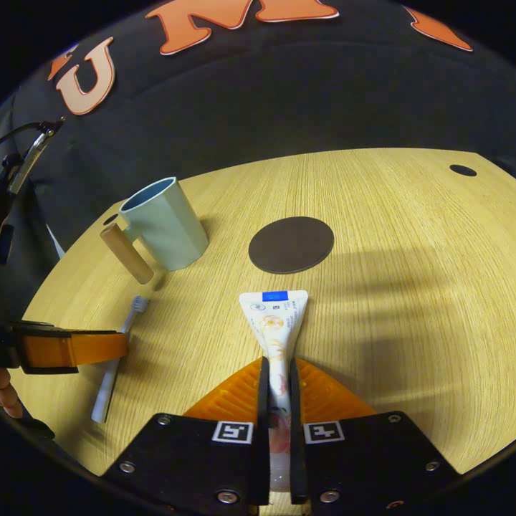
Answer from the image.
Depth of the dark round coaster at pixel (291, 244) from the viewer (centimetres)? 22.0 centimetres
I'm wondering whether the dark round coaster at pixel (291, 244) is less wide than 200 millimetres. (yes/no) Yes
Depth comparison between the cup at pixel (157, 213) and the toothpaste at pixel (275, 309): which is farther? The cup
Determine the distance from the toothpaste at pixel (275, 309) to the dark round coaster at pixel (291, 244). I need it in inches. 3.5 inches
